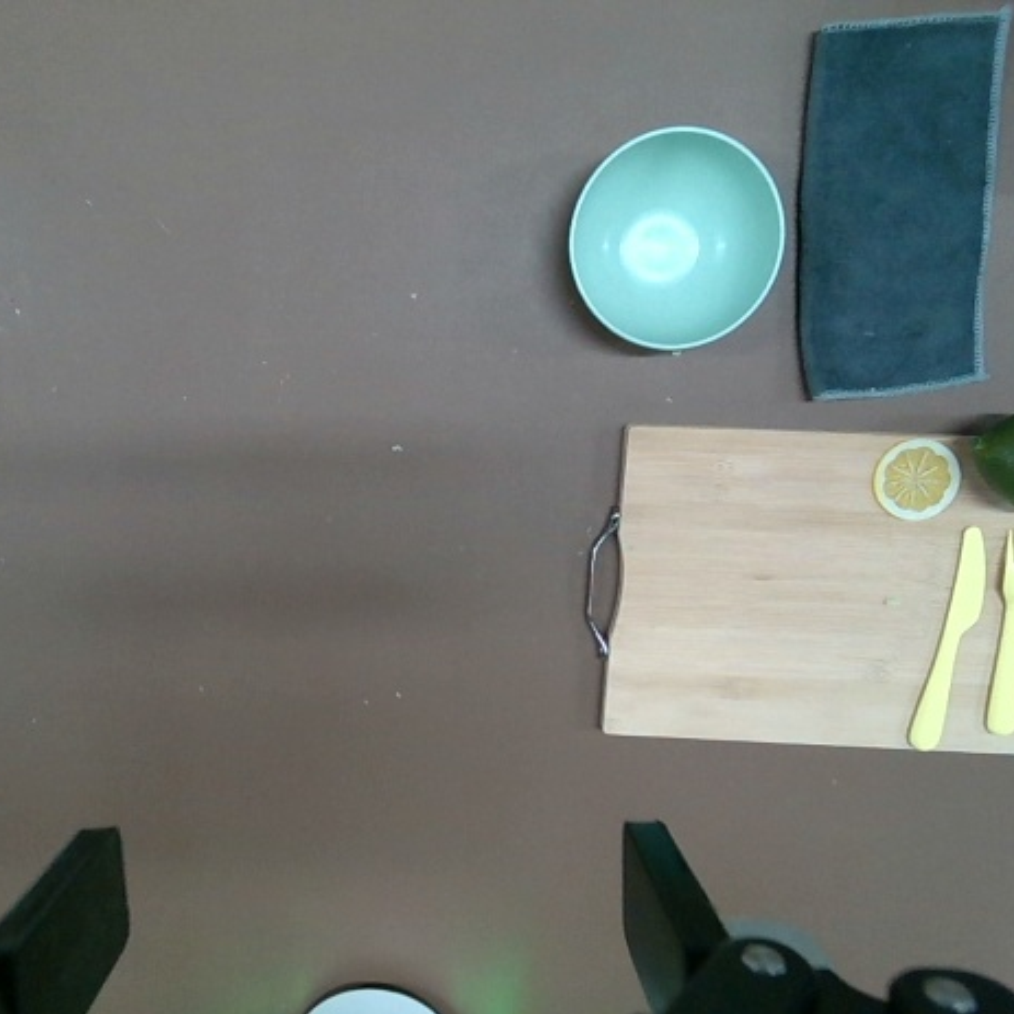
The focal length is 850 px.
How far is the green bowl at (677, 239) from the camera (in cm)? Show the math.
Real size ≈ 13.4 cm
Edge pixels: (602, 163), (751, 312)
Size in pixels = √((751 - 602)² + (312 - 163)²) = 211 px
Distance from the camera = focal length × real size / size in pixels = 850 × 13.4 / 211 = 54.0 cm
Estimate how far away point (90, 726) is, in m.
0.682
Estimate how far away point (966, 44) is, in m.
0.540
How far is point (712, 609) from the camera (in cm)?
62.6
